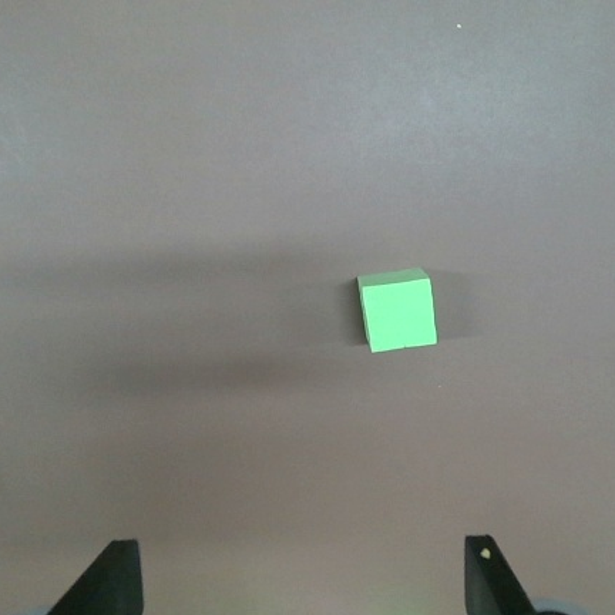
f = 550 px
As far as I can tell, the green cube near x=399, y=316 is 481mm from the camera.
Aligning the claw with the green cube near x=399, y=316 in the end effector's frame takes 65mm right and 46mm up.
